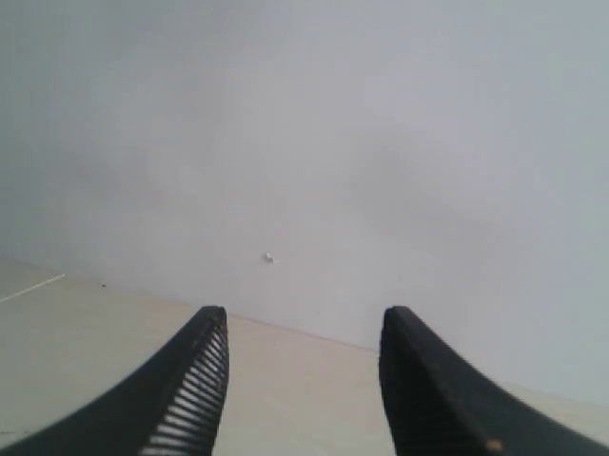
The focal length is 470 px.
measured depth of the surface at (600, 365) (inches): 23.0
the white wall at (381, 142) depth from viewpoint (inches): 24.2
